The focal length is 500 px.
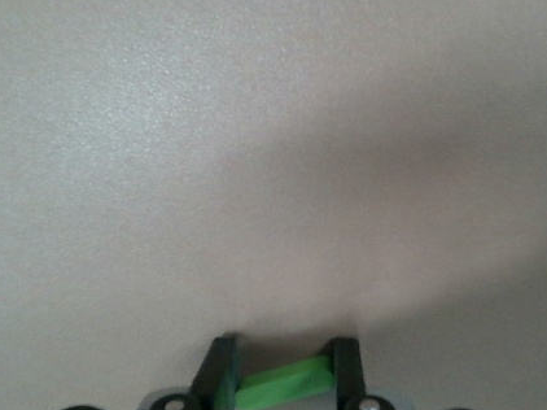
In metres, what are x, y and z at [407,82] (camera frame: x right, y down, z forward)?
(0.039, -0.035, 0.140)

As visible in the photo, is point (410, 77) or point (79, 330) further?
point (79, 330)

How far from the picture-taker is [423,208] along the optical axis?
145 mm

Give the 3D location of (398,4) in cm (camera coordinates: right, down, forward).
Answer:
(3.5, -5.7, 13.7)

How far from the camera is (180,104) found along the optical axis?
0.15 metres

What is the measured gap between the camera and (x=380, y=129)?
14.3 cm

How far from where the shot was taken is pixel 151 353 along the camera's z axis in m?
0.17

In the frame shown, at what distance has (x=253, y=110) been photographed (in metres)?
0.15

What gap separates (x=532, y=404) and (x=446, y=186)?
7.4 cm

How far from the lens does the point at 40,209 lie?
0.543 ft

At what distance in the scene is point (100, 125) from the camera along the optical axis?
6.20 inches

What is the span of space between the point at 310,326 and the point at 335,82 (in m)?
0.07

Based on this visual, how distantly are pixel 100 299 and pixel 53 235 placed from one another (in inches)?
0.98

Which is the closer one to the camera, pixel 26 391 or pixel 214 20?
pixel 214 20

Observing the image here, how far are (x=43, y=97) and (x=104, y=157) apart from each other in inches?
1.02

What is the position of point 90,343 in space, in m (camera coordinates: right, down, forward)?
(-0.059, 0.045, 0.171)

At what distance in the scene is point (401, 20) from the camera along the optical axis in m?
0.14

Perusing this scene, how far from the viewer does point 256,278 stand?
157 mm

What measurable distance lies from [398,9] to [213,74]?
5.7 cm

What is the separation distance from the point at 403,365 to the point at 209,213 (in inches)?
3.01
